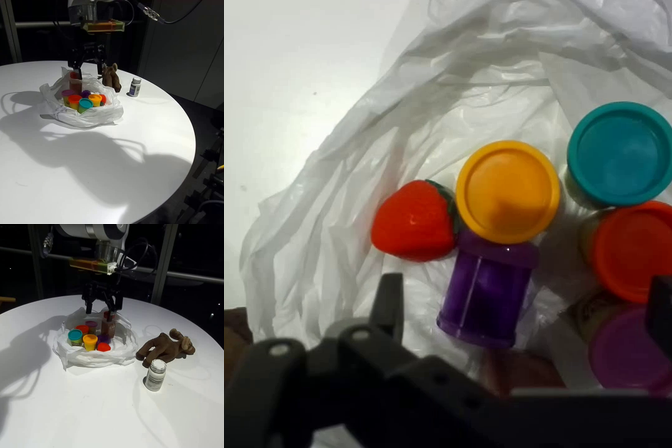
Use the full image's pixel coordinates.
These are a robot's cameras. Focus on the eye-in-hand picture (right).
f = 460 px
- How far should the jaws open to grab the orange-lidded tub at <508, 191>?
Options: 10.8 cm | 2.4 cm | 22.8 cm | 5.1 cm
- 5.1 cm
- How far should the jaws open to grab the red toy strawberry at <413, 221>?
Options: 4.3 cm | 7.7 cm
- 4.3 cm
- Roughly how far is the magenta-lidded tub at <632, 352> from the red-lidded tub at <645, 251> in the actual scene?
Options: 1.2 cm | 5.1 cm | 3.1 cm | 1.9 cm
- 5.1 cm
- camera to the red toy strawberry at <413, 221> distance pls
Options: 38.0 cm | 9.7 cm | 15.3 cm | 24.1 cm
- 24.1 cm
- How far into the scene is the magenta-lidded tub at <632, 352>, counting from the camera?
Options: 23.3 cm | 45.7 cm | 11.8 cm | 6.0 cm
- 23.3 cm
